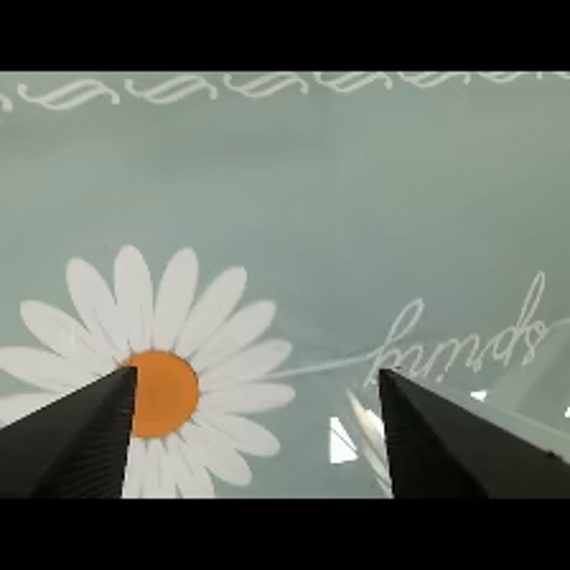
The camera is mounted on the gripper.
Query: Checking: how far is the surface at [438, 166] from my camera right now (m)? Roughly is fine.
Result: 0.26
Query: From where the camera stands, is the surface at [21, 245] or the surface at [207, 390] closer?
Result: surface at [21, 245]
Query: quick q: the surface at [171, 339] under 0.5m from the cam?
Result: yes
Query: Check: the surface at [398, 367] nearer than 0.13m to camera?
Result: no
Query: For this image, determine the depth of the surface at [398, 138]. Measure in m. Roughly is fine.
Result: 0.25
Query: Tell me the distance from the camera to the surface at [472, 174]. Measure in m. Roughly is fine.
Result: 0.27
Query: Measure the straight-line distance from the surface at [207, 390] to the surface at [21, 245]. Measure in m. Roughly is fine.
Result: 0.09
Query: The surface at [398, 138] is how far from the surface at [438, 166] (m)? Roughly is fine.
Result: 0.02
